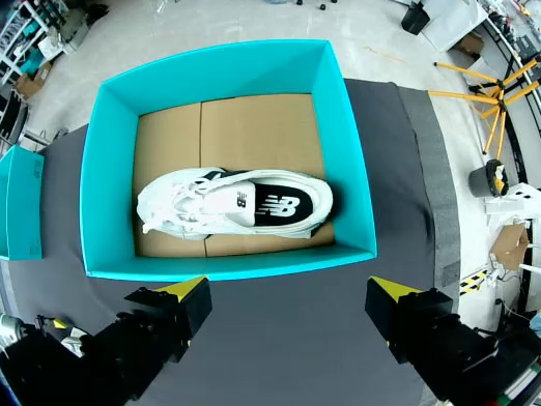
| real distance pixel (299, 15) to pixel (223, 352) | 208 cm |
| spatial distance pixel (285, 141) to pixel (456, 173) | 152 cm |
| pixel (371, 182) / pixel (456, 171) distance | 140 cm |
